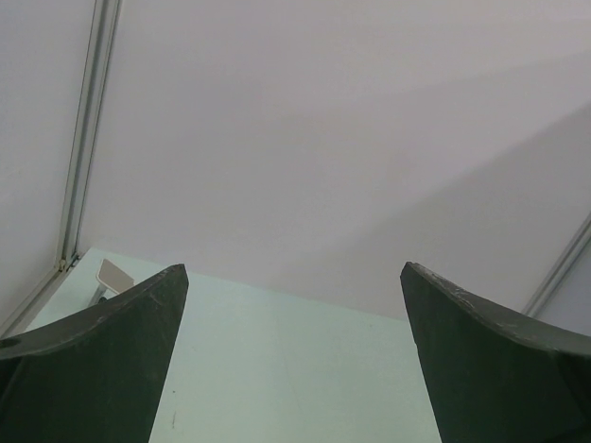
1. Let me know the depth of pixel column 392, row 406. Use inches. Just the number.
27.5
2. Find the depth of pixel column 521, row 306. Use inches. Just the number.
40.8
3. How far back from the lens is pixel column 489, row 76 in inches? Just the number.
30.4
4. What is the distance between the camera and pixel column 536, row 177 in inches? Just the number.
34.7
